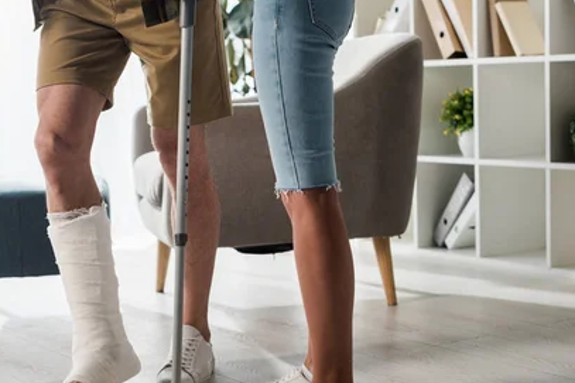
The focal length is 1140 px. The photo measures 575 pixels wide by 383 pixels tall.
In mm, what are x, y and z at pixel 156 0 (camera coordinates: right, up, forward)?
(-234, 339, 2027)

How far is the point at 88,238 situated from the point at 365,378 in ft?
2.06

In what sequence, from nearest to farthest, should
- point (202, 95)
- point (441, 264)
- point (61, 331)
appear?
1. point (202, 95)
2. point (61, 331)
3. point (441, 264)

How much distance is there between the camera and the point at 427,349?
98.1 inches

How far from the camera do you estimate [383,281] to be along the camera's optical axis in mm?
3053

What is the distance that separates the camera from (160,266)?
3.35 meters

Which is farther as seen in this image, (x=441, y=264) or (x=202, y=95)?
(x=441, y=264)

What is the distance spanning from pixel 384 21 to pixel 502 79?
21.8 inches

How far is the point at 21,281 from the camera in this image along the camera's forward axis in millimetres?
3659

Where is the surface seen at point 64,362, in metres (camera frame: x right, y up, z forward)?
(-0.49, -0.38, 2.50)

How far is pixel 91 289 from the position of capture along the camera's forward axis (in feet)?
6.59

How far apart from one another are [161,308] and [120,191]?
5.42 feet

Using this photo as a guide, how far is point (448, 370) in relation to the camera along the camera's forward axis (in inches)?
90.0

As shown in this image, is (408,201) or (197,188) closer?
(197,188)

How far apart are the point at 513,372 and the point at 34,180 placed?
1.45 metres

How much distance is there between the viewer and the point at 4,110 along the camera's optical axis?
14.2ft

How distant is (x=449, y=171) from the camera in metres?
4.06

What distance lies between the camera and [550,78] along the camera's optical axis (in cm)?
346

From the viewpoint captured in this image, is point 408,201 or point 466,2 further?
point 466,2

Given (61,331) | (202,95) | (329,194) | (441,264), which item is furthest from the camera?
(441,264)

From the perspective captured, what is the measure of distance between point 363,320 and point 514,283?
0.67m

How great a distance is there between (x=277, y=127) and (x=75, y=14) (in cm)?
53

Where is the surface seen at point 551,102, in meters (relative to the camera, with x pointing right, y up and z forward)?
(0.80, 0.27, 3.46)
